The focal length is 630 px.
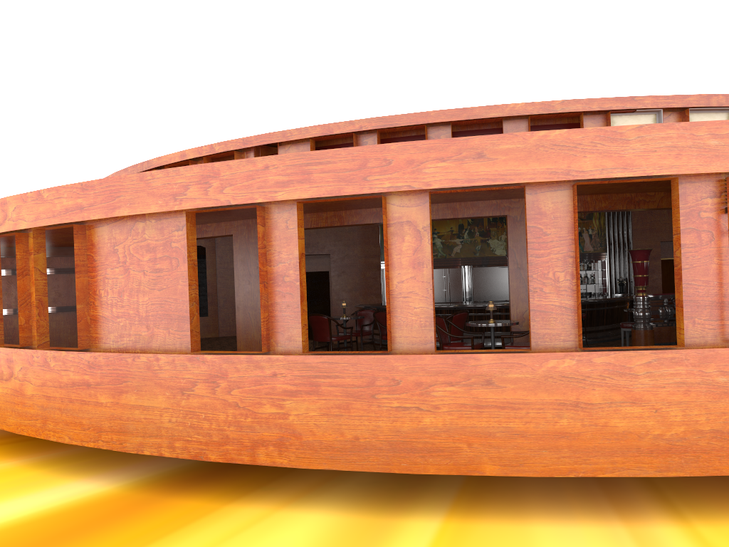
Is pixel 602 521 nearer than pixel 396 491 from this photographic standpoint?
Yes

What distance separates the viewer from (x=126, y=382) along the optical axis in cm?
674

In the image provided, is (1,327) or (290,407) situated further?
(1,327)

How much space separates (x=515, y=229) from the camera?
8.05 m

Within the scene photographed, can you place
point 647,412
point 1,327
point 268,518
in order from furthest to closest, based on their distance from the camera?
point 1,327 → point 268,518 → point 647,412

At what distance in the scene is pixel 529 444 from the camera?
5.43m

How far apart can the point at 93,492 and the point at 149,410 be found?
3.88 ft

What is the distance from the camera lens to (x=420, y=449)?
5.62 m

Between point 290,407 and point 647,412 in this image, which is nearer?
point 647,412

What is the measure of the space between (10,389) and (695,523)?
25.5ft

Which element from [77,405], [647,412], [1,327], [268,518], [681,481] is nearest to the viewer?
[647,412]

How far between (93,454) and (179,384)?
2.93 metres

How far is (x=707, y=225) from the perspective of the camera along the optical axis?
5.47m

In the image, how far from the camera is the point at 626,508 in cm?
578

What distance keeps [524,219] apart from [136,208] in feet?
15.3

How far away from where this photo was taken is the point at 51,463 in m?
8.08

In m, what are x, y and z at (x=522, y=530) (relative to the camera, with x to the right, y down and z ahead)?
(1.34, 2.12, 5.37)

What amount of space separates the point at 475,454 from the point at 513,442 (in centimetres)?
34

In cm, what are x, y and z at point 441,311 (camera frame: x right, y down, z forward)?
(184, 70, 1502)

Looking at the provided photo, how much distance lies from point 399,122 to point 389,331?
3.69 metres

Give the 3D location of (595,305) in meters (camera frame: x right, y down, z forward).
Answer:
(5.51, 0.55, 15.06)

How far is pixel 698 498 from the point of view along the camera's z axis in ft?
19.6

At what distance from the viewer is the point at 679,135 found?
5.27 metres
